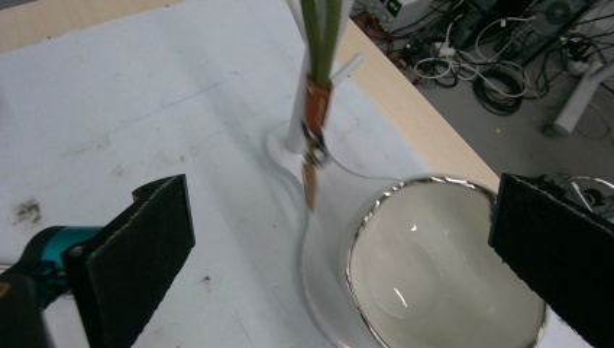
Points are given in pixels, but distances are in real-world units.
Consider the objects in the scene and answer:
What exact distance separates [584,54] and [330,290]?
185.1 cm

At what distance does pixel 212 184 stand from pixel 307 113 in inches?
4.95

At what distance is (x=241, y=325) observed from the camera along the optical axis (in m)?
0.250

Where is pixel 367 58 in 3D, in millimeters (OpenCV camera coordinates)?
(80, -152, 417)

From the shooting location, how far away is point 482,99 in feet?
4.199

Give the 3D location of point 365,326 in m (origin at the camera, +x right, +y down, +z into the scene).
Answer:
(0.038, 0.098, 0.201)

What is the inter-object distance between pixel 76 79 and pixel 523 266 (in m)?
0.391

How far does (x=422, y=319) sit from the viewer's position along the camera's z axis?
9.69 inches

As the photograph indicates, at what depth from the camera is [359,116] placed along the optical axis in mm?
353

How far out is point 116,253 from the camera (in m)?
0.061

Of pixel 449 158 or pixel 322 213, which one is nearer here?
pixel 322 213

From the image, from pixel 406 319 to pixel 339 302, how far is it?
55mm

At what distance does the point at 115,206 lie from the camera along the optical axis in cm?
27.1

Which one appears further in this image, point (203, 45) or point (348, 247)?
point (203, 45)

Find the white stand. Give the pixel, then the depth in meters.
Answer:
[290,150], 0.303 meters

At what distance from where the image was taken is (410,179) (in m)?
0.218

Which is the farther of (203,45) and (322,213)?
(203,45)

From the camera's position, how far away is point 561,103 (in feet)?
4.413
